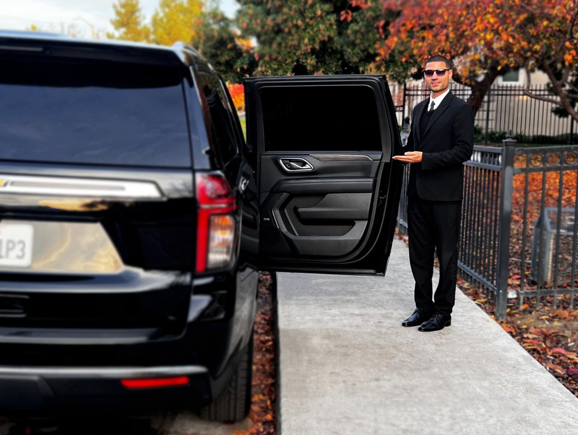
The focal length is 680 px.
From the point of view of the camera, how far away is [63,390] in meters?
2.54

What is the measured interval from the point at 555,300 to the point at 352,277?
1799 mm

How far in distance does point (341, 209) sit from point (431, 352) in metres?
1.23

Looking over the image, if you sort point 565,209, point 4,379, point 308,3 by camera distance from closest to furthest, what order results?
point 4,379 → point 565,209 → point 308,3

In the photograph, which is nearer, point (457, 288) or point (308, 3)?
point (457, 288)

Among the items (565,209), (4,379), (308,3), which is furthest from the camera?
(308,3)

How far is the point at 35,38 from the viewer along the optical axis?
9.04 feet

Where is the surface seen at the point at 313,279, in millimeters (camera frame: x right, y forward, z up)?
(231, 6312, -580)

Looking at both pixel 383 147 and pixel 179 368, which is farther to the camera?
pixel 383 147

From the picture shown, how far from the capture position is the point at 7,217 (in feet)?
8.35

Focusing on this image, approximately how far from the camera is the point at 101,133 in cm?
269

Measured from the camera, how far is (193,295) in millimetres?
2635

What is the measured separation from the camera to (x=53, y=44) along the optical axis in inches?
108

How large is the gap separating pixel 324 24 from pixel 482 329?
18094mm

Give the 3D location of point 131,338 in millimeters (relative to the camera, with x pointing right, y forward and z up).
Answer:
(-599, 2574, -461)

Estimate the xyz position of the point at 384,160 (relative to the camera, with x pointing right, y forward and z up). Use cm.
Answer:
(70, 494, 41)

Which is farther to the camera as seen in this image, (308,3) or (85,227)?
(308,3)

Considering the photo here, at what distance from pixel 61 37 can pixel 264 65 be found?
19527 mm

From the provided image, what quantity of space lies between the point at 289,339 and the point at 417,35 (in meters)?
15.5

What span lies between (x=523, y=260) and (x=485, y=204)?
63 centimetres

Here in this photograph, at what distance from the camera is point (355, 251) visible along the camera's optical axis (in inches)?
199

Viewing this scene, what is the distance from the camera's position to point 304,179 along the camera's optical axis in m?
5.02

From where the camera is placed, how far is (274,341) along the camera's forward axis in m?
5.24
